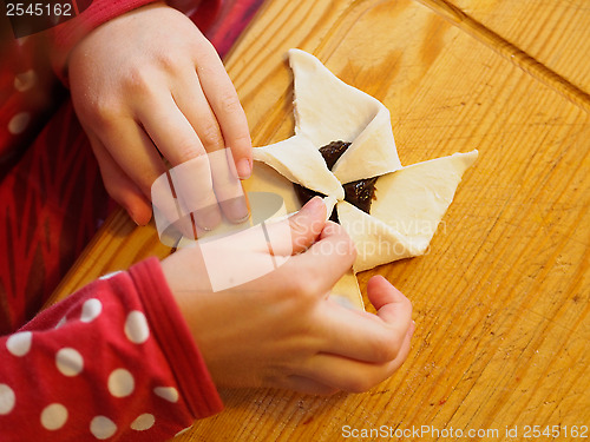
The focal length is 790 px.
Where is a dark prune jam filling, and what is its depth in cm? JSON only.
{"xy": [352, 189], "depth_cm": 30.3}
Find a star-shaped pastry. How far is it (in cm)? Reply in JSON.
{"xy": [360, 163], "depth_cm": 30.0}
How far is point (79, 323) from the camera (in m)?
0.247
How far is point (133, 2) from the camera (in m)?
0.300
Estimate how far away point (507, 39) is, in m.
0.322
